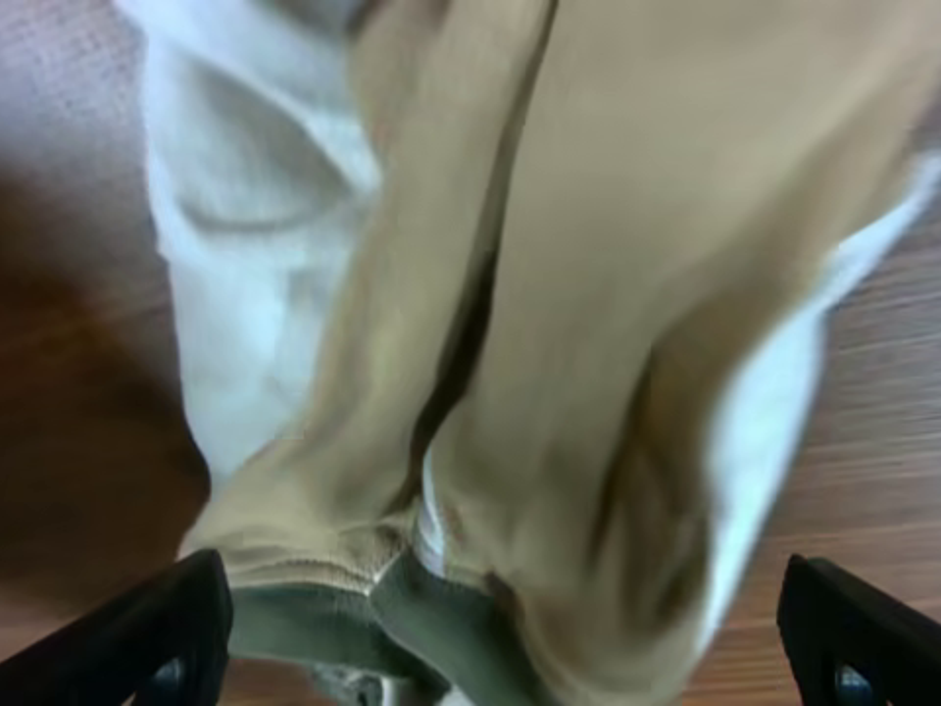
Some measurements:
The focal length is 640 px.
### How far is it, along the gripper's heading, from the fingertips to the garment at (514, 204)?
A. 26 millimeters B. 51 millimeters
B

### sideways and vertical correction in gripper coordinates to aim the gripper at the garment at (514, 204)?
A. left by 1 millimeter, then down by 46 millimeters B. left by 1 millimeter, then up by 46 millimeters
B

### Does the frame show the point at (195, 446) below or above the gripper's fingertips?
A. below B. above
B

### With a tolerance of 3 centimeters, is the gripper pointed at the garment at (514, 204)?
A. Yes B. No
B

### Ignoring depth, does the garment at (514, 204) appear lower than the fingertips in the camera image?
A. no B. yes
A

